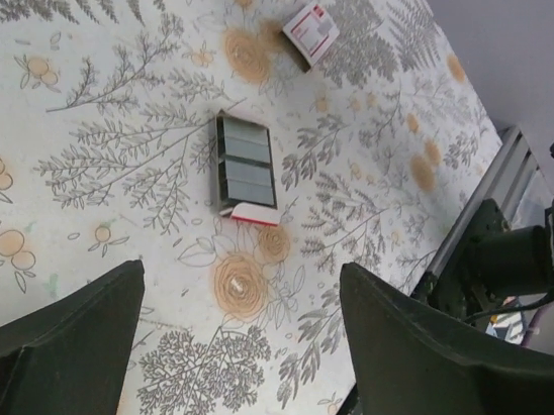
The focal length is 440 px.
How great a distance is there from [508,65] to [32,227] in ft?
2.143

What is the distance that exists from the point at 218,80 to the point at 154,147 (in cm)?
7.8

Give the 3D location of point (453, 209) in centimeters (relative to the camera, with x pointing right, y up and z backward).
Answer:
(18.4, -0.2, -46.7)

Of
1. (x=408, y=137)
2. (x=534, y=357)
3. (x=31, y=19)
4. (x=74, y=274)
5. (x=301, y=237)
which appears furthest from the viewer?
(x=408, y=137)

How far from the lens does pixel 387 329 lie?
100 mm

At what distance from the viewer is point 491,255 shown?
0.419m

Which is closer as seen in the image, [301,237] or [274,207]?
[274,207]

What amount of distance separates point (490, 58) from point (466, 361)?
2.212ft

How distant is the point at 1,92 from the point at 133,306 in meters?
0.142

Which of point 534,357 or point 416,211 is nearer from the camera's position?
point 534,357

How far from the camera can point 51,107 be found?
0.215 meters

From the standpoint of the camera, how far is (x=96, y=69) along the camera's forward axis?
9.41 inches

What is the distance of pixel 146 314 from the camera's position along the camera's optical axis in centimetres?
21.8

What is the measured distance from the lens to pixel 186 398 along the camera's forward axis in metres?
0.219

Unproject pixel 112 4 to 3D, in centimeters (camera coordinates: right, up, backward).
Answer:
(-10.0, 12.3, -25.8)

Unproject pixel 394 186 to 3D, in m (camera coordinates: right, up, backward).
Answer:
(0.107, 0.019, -0.406)

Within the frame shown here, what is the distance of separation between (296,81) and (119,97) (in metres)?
0.158

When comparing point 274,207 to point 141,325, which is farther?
point 274,207

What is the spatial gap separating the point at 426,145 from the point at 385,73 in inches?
3.42

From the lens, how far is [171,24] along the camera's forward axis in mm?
284

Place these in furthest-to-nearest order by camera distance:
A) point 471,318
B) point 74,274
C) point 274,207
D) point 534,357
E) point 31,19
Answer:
point 471,318 > point 274,207 > point 31,19 > point 74,274 > point 534,357

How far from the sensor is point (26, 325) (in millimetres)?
85

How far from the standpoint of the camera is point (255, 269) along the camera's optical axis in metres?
0.273
